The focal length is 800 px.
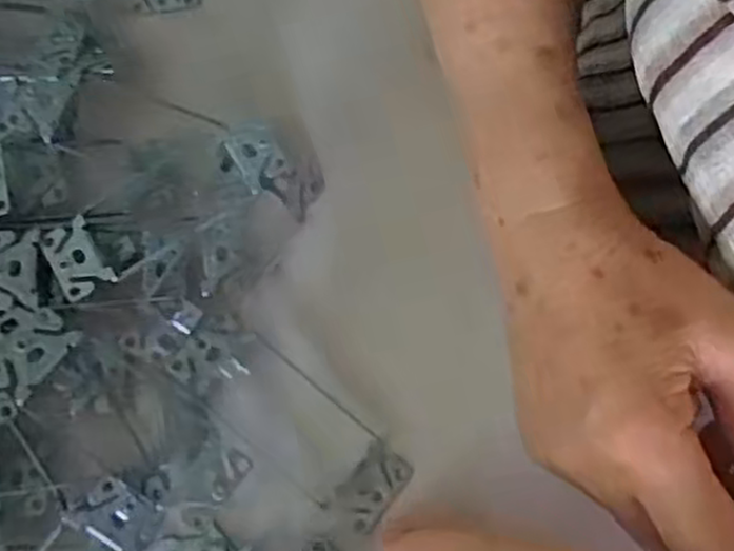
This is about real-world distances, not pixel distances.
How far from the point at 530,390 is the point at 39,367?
191 mm

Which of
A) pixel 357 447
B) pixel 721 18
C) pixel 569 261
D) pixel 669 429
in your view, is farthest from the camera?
pixel 357 447

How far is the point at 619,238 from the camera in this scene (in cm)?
27.3

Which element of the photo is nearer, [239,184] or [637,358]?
[637,358]

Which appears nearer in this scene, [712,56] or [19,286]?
[712,56]

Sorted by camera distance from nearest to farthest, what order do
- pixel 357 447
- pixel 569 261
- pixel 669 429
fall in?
pixel 669 429 < pixel 569 261 < pixel 357 447

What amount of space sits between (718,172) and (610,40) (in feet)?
0.71

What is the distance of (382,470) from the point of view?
340 millimetres

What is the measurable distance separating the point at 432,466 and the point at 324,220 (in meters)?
0.12

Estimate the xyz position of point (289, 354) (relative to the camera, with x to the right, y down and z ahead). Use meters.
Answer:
(-0.033, 0.033, 0.349)

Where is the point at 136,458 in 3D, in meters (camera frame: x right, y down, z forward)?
(-0.094, 0.074, 0.345)

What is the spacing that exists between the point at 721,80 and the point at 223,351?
0.728ft

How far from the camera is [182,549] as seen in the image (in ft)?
1.11

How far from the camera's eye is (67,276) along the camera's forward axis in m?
0.34

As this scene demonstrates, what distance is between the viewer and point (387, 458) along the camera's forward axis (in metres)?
0.34

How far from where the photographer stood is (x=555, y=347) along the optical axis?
27.4 centimetres

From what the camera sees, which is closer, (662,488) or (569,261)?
(662,488)

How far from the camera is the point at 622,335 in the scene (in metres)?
0.26

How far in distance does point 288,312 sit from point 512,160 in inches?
4.82

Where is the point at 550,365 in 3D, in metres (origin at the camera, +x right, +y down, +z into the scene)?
(0.063, 0.030, 0.276)

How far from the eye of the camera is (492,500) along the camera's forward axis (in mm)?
332

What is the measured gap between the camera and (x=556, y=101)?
29.1cm

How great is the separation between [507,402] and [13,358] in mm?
201
